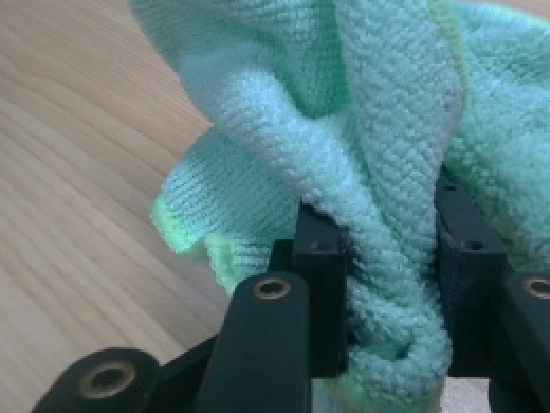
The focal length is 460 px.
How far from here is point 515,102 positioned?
115 millimetres

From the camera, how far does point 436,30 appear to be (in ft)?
0.257

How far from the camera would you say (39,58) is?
272 millimetres

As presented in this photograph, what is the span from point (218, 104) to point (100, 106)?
15.7 centimetres

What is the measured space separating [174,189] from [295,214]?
0.037 metres

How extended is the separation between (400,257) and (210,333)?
84mm

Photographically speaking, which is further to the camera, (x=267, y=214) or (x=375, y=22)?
(x=267, y=214)

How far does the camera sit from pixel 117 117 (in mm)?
227

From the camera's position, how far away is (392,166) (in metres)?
0.083

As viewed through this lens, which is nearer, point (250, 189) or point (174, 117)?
point (250, 189)

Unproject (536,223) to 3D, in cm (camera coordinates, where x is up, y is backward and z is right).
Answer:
(-0.4, -9.6, 5.9)

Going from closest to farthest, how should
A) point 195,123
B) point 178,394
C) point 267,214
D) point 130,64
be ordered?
point 178,394
point 267,214
point 195,123
point 130,64

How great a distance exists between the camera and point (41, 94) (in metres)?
0.248

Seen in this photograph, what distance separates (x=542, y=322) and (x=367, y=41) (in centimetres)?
5.4

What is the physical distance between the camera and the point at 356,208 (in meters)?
0.085

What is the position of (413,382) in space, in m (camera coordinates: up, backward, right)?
(-0.030, -0.077, 0.024)

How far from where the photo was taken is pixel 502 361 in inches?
2.78

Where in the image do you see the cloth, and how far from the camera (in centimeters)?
[369, 134], 8.4 centimeters
